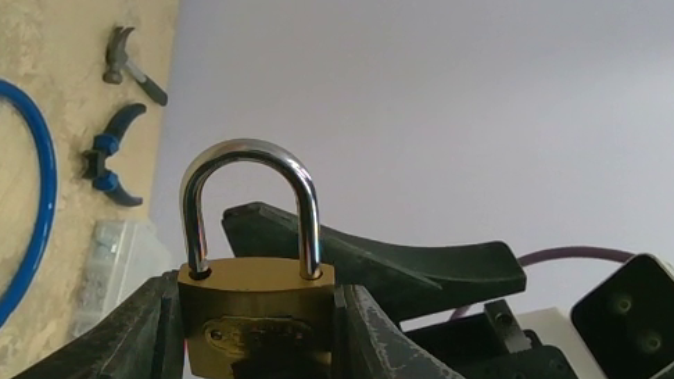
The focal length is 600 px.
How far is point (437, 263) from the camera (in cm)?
22.1
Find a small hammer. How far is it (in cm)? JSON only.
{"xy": [121, 63], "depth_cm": 60.5}
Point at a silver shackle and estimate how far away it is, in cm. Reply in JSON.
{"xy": [244, 149], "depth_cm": 13.4}
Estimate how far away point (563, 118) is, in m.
0.770
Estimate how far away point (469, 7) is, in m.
0.816
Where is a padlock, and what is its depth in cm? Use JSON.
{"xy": [255, 301], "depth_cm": 13.4}
